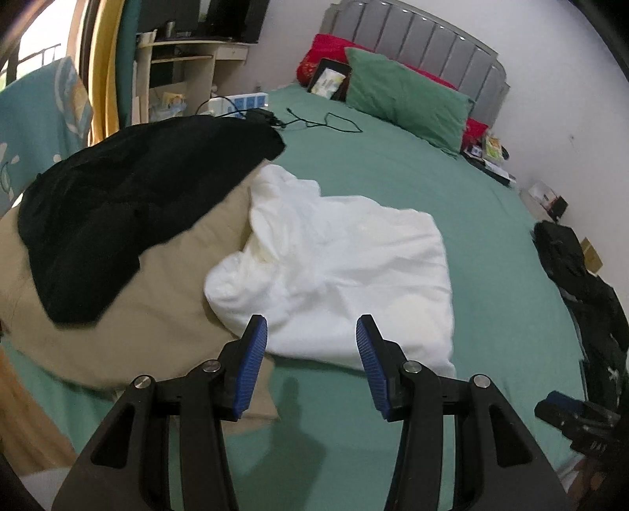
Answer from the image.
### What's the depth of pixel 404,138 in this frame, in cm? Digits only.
86.2

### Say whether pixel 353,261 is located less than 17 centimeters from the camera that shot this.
No

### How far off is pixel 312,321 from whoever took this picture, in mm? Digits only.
189

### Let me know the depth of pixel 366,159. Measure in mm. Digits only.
533

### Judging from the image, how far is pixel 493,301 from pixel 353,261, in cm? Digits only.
27.7

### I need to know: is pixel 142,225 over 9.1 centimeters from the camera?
Yes

